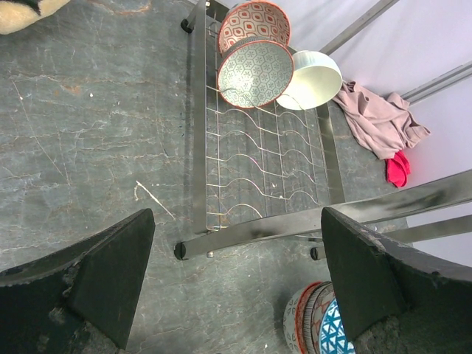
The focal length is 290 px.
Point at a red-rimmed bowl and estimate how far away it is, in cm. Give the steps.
Location: (256, 18)
Edge pixels: (220, 29), (287, 20)
Apparent span = sqrt((287 - 220)^2 + (29 - 20)^2) = 68 px
Actual span: about 10.5 cm
Distance from the camera = focal length * actual span / apparent span = 290 * 10.5 / 68 = 44.8 cm
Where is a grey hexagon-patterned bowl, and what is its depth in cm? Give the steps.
Location: (256, 69)
Edge pixels: (223, 62), (287, 84)
Apparent span = sqrt((287 - 223)^2 + (84 - 62)^2) = 68 px
Actual span: about 10.6 cm
Distance from the camera = focal length * actual span / apparent span = 290 * 10.6 / 68 = 45.2 cm
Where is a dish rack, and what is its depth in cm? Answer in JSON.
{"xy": [266, 160], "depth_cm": 51.9}
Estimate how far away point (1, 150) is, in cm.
28.2
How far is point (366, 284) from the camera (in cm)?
9.5
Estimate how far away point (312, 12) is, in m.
0.567
